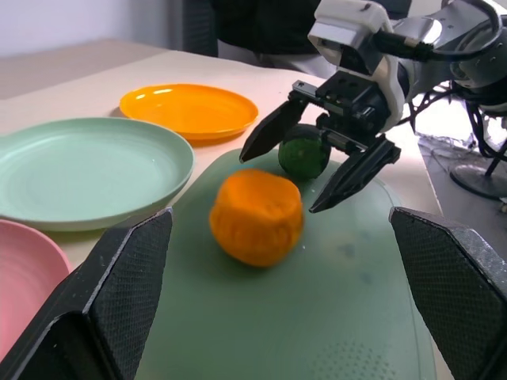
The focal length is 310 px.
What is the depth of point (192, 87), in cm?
53.0
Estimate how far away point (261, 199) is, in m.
0.221
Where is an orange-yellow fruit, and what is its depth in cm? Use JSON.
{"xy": [256, 217], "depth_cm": 21.1}
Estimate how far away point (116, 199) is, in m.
0.278
